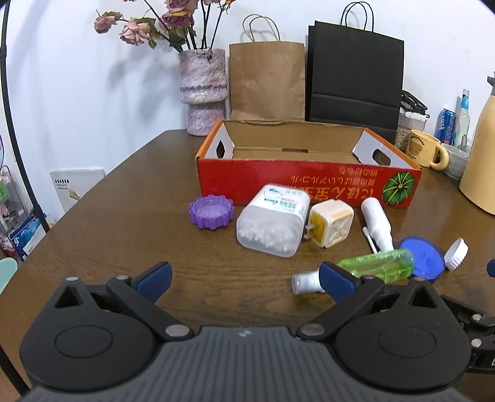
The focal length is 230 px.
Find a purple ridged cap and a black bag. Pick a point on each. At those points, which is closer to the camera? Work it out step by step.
Purple ridged cap: at (212, 212), depth ~ 27.5 cm
Black bag: at (355, 76), depth ~ 46.9 cm
Comparison: 27.5 < 46.9
Closer: purple ridged cap
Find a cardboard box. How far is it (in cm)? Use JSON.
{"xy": [318, 148], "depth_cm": 49.6}
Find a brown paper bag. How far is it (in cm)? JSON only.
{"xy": [267, 71], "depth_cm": 54.1}
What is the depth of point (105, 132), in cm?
74.9
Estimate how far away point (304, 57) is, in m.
0.513
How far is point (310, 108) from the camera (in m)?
0.543
